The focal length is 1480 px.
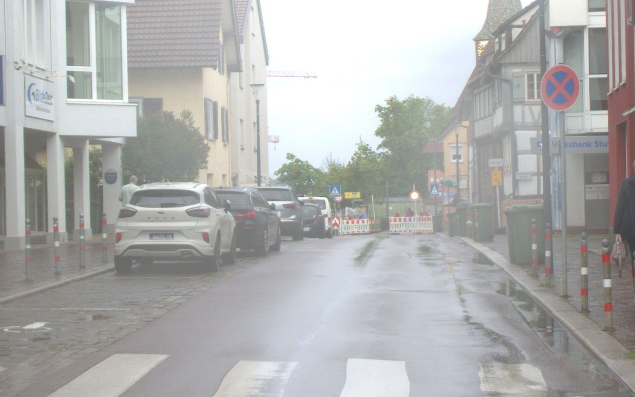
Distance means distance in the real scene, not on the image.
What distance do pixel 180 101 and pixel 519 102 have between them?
1332cm

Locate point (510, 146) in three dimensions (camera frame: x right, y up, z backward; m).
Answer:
(8.98, 2.41, -68.85)

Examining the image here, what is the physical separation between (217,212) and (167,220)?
2.76 feet

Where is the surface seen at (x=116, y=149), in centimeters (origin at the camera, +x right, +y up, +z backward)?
(-641, 155, -4708)

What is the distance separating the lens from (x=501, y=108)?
2775 inches

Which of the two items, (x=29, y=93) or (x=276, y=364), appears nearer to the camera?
(x=276, y=364)

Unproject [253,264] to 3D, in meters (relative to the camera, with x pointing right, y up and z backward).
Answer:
(-1.18, -1.21, -27.37)

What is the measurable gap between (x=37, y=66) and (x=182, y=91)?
2139cm

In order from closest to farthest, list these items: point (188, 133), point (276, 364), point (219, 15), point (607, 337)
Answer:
point (276, 364) → point (607, 337) → point (188, 133) → point (219, 15)

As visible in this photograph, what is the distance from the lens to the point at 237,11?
62.1m

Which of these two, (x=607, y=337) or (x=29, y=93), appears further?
(x=29, y=93)

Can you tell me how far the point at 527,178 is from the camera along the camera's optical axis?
58.2 m

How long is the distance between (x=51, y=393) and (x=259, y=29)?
60.8 meters

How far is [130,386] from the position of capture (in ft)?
36.1

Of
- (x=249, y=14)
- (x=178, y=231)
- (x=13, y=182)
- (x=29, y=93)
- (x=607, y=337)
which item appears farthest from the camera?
(x=249, y=14)

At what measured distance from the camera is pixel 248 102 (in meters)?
67.2

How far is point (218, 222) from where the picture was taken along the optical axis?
81.2ft

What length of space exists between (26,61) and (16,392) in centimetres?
2412

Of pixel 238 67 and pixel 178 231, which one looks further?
pixel 238 67

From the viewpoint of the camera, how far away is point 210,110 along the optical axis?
5606cm

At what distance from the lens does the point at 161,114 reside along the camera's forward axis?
48191 millimetres

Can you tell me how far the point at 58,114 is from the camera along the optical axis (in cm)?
3687

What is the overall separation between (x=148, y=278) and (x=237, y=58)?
40.1 meters
